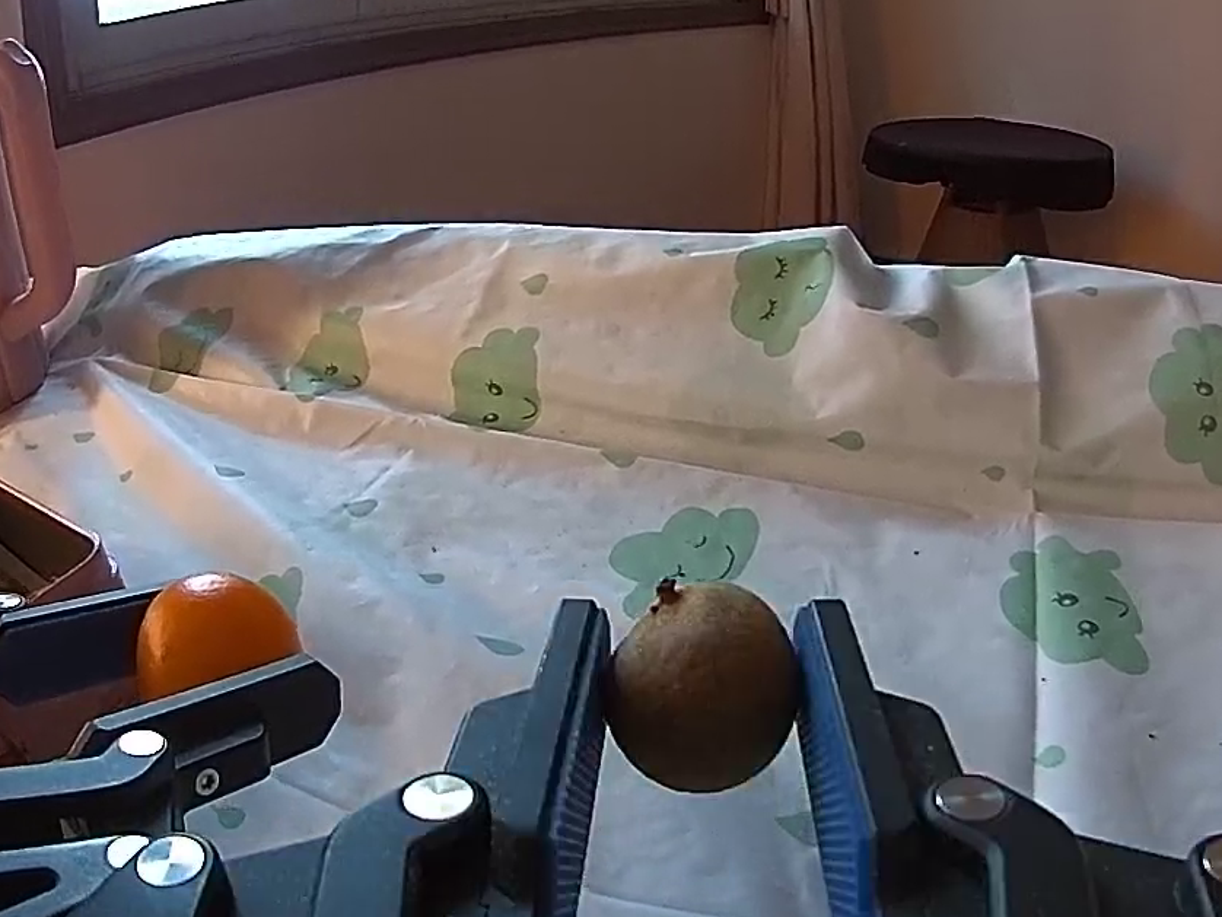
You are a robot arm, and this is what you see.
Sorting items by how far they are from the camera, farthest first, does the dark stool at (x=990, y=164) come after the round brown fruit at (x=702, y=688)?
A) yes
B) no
B) no

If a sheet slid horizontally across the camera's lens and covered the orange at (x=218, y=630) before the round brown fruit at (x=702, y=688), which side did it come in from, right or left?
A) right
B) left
B) left

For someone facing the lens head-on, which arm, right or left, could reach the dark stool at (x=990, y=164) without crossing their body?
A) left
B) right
A) left

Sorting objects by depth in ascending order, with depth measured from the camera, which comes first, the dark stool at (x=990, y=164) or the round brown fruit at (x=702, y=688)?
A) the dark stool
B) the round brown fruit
B) the round brown fruit

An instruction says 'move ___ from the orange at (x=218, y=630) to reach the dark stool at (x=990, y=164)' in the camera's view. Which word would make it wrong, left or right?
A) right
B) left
B) left

